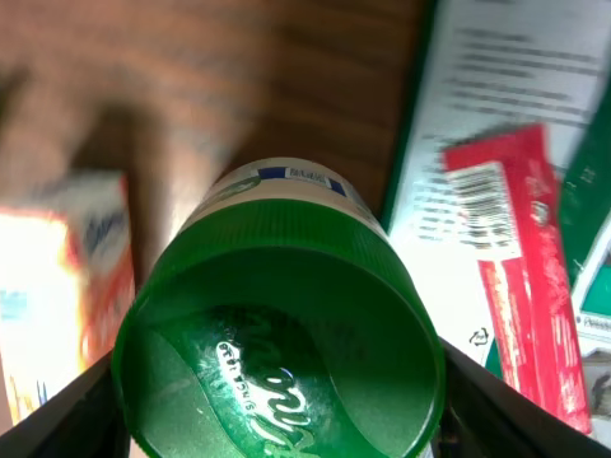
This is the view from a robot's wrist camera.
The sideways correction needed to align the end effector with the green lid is 0.1 inches to the right.
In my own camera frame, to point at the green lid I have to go up.
